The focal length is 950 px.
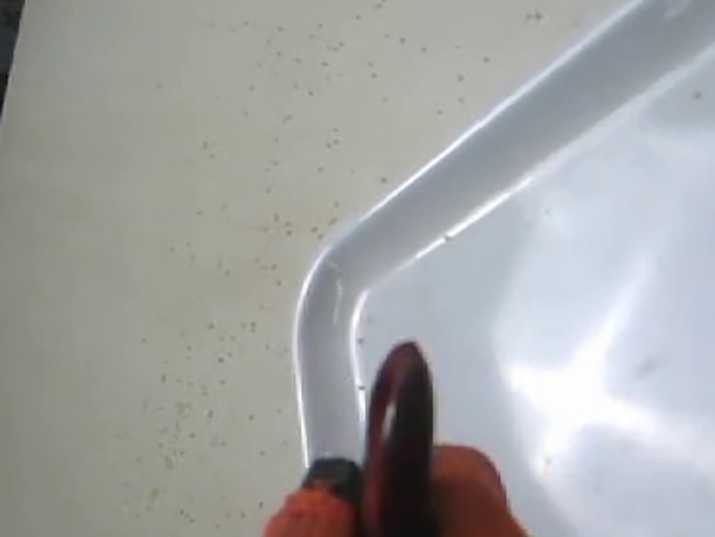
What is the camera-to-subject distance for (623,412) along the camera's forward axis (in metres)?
0.192

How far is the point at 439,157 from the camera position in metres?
0.241

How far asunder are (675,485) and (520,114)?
0.092m

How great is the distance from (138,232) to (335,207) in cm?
16.3

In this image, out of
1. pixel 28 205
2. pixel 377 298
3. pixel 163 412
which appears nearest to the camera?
pixel 377 298

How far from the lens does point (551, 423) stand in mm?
207

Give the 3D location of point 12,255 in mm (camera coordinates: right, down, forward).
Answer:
(-213, -8, 598)

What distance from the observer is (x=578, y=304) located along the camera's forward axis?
0.678ft

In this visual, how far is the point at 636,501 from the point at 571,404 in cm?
2.6

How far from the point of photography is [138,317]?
0.417 metres

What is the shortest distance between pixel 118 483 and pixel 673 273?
0.285m

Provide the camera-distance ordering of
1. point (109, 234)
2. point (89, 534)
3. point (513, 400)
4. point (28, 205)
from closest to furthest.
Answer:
point (513, 400)
point (89, 534)
point (109, 234)
point (28, 205)

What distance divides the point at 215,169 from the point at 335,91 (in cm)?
8.4

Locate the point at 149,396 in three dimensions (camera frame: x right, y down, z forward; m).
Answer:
(-0.085, 0.053, 0.392)

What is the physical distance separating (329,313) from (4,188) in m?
0.432

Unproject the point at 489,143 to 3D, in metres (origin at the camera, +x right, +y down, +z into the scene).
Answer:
(0.032, -0.030, 0.232)

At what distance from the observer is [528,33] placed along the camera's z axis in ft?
0.782

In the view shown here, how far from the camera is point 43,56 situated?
61.5cm

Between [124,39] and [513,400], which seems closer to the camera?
[513,400]

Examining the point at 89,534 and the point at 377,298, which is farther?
the point at 89,534

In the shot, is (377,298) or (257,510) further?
(257,510)

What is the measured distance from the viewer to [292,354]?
0.282m

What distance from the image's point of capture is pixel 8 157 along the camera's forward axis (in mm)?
646
